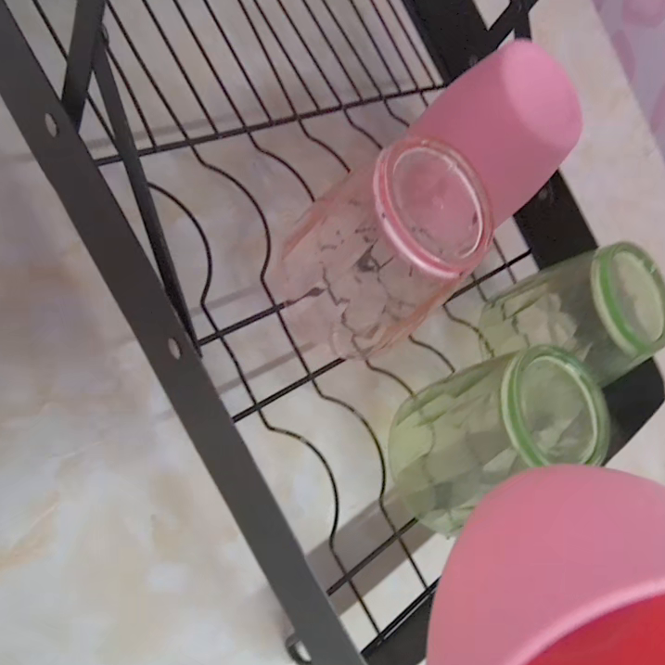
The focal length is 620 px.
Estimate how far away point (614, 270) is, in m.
0.344
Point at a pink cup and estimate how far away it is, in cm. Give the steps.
Pixel: (504, 116)
Edge pixels: (463, 75), (554, 171)
Span in pixels = sqrt((554 - 463)^2 + (171 - 75)^2) = 132 px
Real span: about 6.6 cm
Depth = focal length * real span / span in pixels = 620 * 6.6 / 132 = 31.0 cm
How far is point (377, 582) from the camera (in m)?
0.339
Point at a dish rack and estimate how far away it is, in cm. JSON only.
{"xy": [219, 16], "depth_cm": 36.6}
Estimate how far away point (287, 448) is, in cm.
32.9
